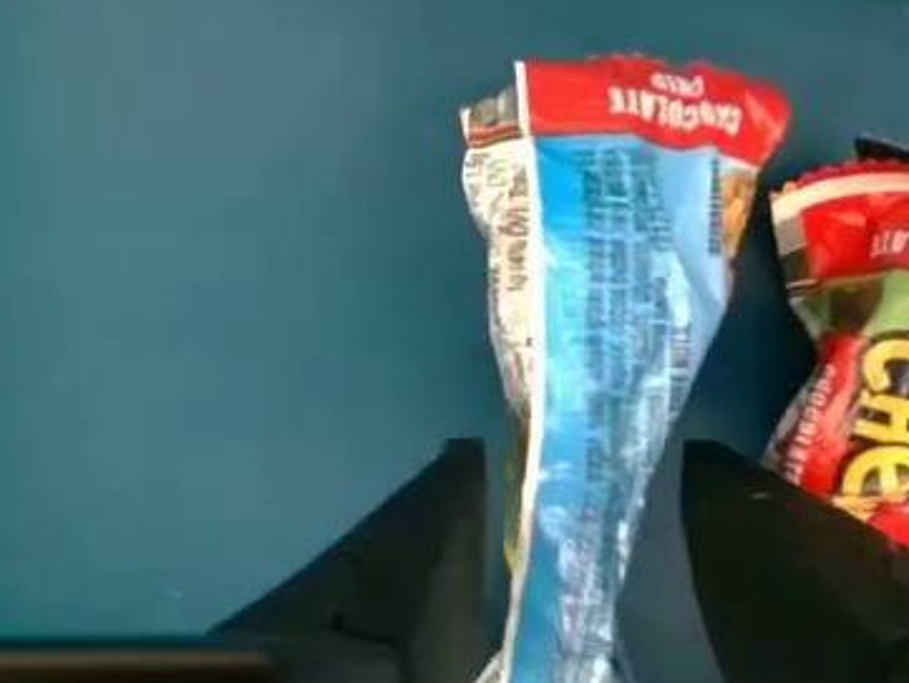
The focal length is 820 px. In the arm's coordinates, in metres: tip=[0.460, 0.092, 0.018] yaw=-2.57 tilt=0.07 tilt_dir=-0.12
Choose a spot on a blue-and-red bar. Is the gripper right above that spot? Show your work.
Blue-and-red bar: at (605, 328)
Going straight down, the gripper lands at: (586, 470)
Gap right in the picture ≈ 0.001 m
Gap up in the picture ≈ 0.024 m
Picture right, in the arm's axes = (cos(yaw), sin(yaw)) = (cos(-2.57), sin(-2.57)) = (-0.841, -0.541)
Picture up, in the arm's axes = (-sin(yaw), cos(yaw)) = (0.541, -0.841)
Move = gap right × picture right + gap up × picture up = 0.001 × (-0.841, -0.541) + 0.024 × (0.541, -0.841) = (0.012, -0.021) m
New position = tip + move = (0.460, 0.092) + (0.012, -0.021) = (0.472, 0.071) m
Distance to move = √(0.012² + (-0.021)²) = 0.024 m
Lined up (within 0.02 m)? 0.024 ≥ 0.02, so no
